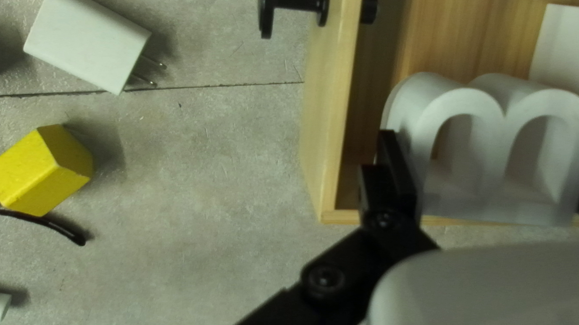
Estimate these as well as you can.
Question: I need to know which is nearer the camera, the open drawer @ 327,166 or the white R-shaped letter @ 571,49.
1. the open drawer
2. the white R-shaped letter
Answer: 1

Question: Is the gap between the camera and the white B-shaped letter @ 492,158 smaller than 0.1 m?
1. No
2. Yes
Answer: 1

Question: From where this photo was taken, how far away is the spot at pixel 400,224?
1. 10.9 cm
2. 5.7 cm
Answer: 1

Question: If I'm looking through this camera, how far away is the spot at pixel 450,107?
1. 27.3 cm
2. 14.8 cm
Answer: 2

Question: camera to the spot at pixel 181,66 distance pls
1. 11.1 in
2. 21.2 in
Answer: 1

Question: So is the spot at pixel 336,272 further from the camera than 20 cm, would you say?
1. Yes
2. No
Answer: 2

